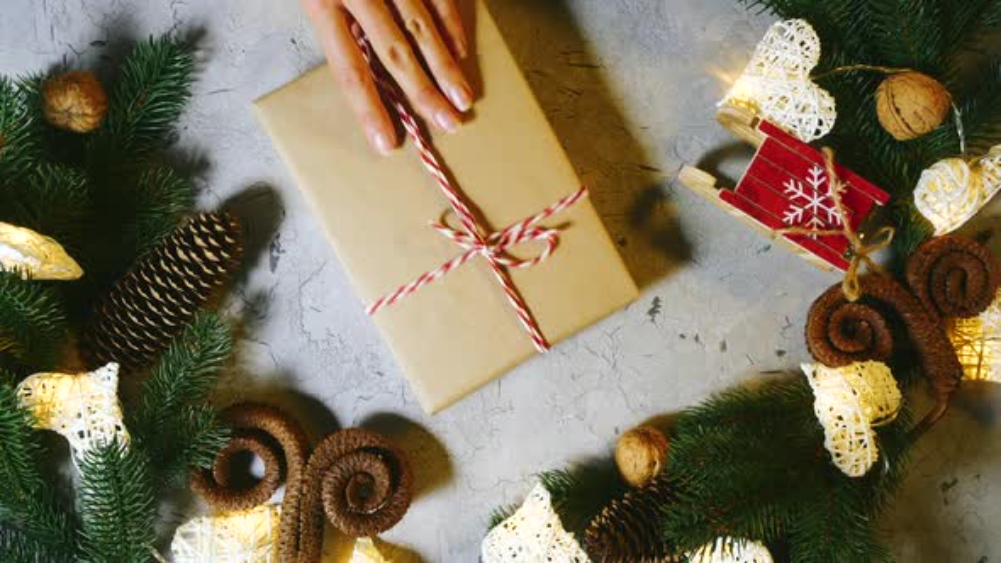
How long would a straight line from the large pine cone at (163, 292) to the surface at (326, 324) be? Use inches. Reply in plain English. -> The distance is about 3.8 inches.
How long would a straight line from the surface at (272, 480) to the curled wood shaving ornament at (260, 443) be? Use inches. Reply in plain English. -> The distance is about 0.9 inches.
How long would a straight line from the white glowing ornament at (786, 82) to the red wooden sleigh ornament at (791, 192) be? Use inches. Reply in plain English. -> The distance is about 2.3 inches.
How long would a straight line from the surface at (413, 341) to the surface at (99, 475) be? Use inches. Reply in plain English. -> The distance is about 6.9 inches.
